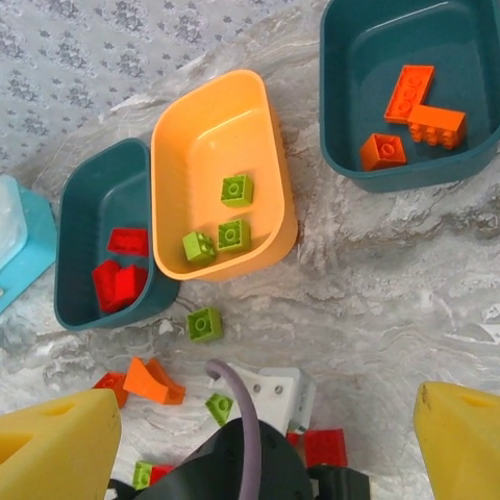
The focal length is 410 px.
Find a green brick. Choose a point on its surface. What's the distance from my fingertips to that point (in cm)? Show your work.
Where the fingertips would meet: at (266, 404), depth ≈ 9.3 cm
Green brick: at (238, 188), depth ≈ 47.7 cm
Ahead = object depth − fingertip depth = 47.7 − 9.3 = 38.4 cm
Right of the fingertips ≈ -2.9 cm
Down from the fingertips ≈ -10.9 cm
Straight-line distance = √(ahead² + right² + down²) = √(38.4² + (-2.9)² + (-10.9)²) = 40.0 cm
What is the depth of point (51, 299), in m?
0.62
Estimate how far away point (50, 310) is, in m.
0.61
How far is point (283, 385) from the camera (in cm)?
28.7
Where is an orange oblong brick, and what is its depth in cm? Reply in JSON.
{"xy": [411, 88], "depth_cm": 42.2}
